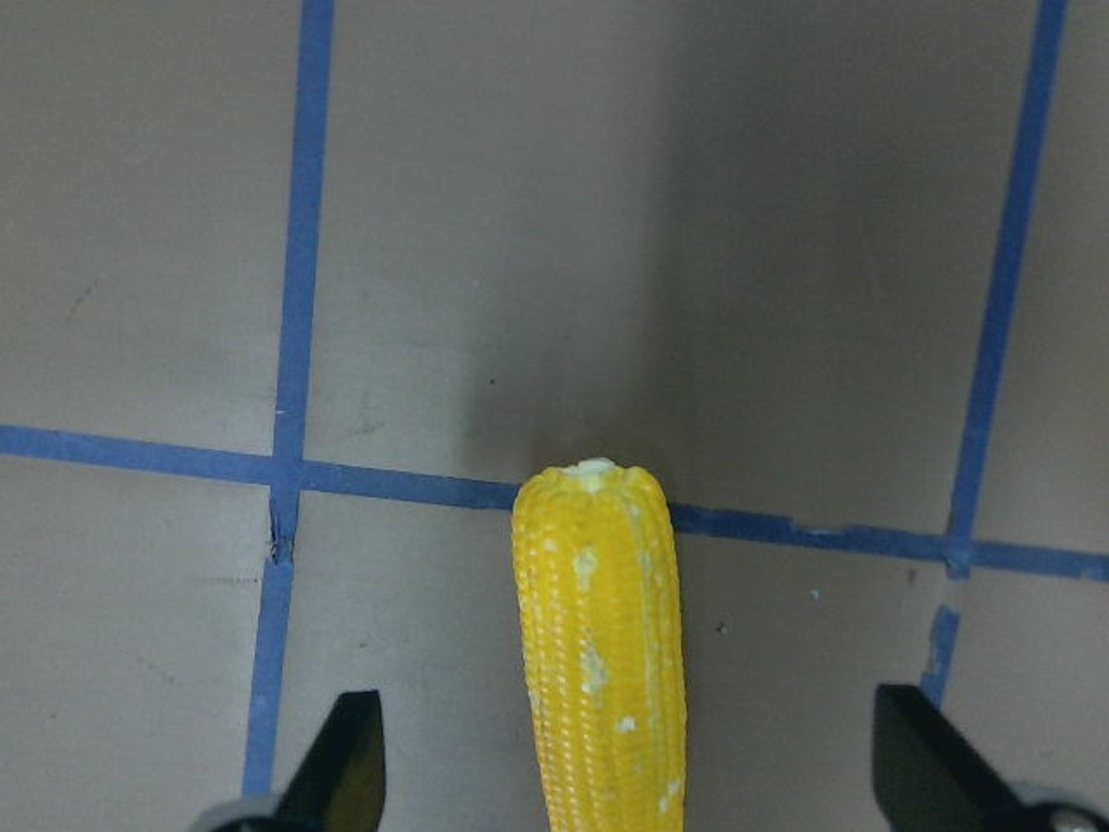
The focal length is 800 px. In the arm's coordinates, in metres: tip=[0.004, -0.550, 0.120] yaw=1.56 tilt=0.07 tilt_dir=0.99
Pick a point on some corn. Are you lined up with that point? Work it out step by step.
Corn: pixel (595, 564)
Spot straight below the gripper: (587, 580)
Offset right in the picture ≈ 0.002 m
Offset up in the picture ≈ 0.005 m
Picture right, in the arm's axes = (cos(yaw), sin(yaw)) = (cos(1.56), sin(1.56)) = (0.011, 1.000)
Picture up, in the arm's axes = (-sin(yaw), cos(yaw)) = (-1.000, 0.011)
Move = offset right × picture right + offset up × picture up = 0.002 × (0.011, 1.000) + 0.005 × (-1.000, 0.011) = (-0.005, 0.002) m
New position = tip + move = (0.004, -0.550) + (-0.005, 0.002) = (-0.001, -0.548) m
Length of the move = √((-0.005)² + 0.002²) = 0.005 m
Lined up (within 0.02 m)? 0.005 < 0.02, so yes
